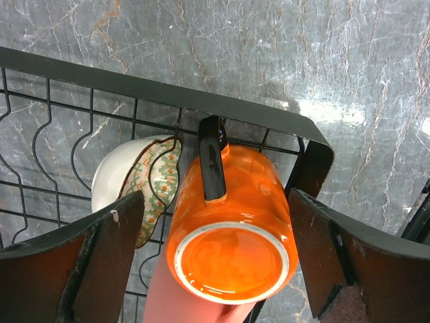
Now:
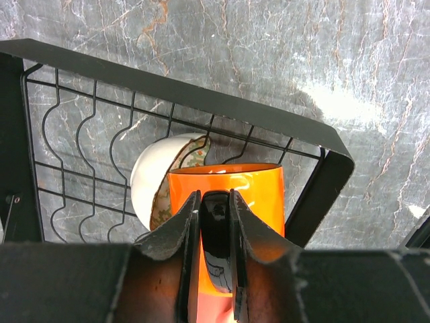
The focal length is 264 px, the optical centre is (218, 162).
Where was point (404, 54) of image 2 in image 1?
[374, 33]
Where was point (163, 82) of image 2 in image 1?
[116, 77]
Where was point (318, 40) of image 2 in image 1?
[283, 24]
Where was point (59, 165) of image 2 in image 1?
[17, 181]
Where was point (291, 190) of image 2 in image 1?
hidden
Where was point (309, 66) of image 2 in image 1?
[276, 54]
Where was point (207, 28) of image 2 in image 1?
[164, 19]
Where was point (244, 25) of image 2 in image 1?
[203, 13]
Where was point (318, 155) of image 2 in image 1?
[297, 150]
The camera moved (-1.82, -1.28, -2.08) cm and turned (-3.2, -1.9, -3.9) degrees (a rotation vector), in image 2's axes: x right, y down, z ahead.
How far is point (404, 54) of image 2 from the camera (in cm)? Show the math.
Same point in image 1: (374, 33)
Lens distortion: small
With the camera's turn undone = (374, 33) rotated by (3.2, 1.9, 3.9) degrees = (400, 23)
Parallax in y = 23 - 54 = -31 px
Pixels from centre = 23 - 162 = -139 px
Depth = (focal length × move down - pixels from centre × move ahead) / parallax = (264 × (-1.28) - (-139) × (-2.08)) / (-31) = (-337.92 - 289.12) / (-31) = -627.04 / (-31) = 20.2 cm
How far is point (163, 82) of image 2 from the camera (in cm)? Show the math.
Same point in image 1: (116, 77)
Lens distortion: small
With the camera's turn undone = (116, 77) rotated by (3.2, 1.9, 3.9) degrees = (131, 55)
Parallax in x = 131 - 163 = -32 px
Pixels from centre = 131 - 218 = -87 px
Depth = (focal length × move right - pixels from centre × move ahead) / parallax = (264 × (-1.82) - (-87) × (-2.08)) / (-32) = (-480.48 - 180.96) / (-32) = -661.44 / (-32) = 20.7 cm
